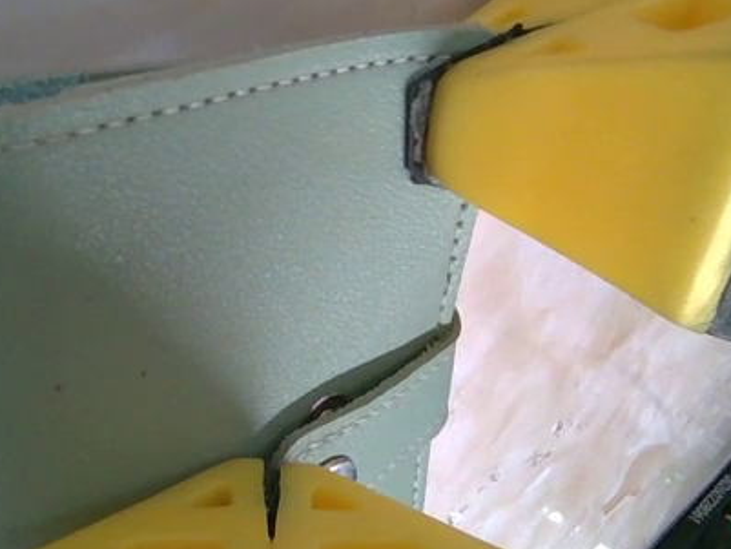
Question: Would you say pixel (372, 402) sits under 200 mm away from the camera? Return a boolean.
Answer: true

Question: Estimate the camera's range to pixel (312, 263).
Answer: 88 mm

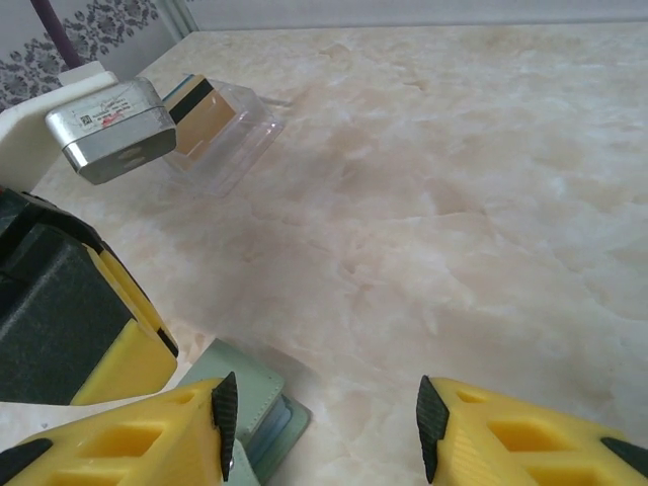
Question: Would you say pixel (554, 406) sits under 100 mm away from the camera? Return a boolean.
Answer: false

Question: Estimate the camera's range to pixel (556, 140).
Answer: 291 mm

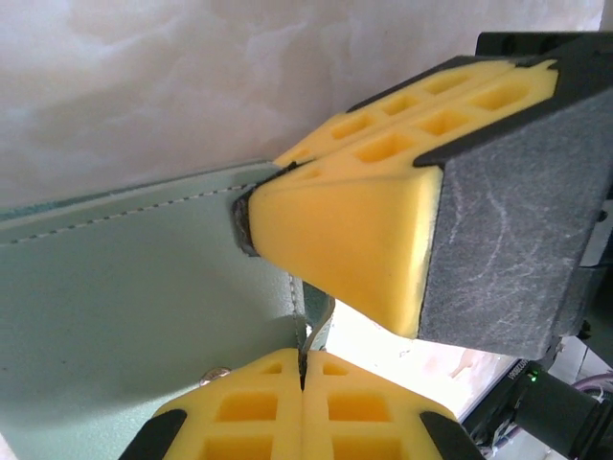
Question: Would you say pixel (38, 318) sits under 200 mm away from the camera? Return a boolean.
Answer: true

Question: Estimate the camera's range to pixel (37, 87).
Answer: 75 mm

